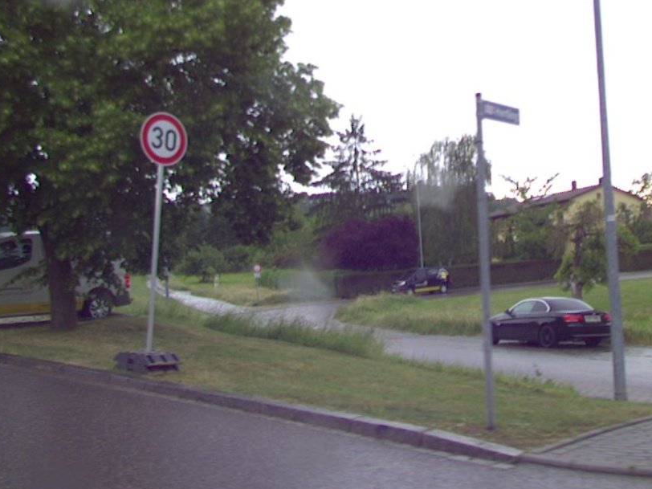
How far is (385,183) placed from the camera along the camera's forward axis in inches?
2516

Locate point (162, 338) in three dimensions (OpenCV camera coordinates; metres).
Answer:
(-2.69, 1.51, 13.64)

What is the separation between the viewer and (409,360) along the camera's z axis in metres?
11.6

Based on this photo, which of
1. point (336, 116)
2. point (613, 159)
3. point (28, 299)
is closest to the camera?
point (613, 159)

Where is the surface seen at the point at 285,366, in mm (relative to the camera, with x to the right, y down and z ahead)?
(-496, 1489, 10147)

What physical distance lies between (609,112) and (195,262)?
7696 millimetres

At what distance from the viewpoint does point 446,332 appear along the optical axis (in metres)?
30.5

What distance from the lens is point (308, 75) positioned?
13.0 metres

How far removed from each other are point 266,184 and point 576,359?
869 centimetres

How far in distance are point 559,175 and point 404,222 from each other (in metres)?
17.0

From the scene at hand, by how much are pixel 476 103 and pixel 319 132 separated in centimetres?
836

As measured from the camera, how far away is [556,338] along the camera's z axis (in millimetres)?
21302

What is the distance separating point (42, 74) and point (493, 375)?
9149 mm

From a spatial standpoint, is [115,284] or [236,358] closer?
[236,358]

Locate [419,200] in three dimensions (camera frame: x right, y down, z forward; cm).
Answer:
(770, -349, 6479)

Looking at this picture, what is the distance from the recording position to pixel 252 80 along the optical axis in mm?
12211

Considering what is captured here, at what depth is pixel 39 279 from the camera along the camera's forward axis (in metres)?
16.0

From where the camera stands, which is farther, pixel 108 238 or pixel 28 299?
pixel 28 299

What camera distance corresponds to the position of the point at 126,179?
11036 mm

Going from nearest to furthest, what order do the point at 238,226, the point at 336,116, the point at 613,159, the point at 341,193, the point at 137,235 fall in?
1. the point at 613,159
2. the point at 137,235
3. the point at 238,226
4. the point at 336,116
5. the point at 341,193

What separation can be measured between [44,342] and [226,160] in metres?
4.10

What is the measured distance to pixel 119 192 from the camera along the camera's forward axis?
12.0m

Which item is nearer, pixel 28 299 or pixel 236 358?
pixel 236 358
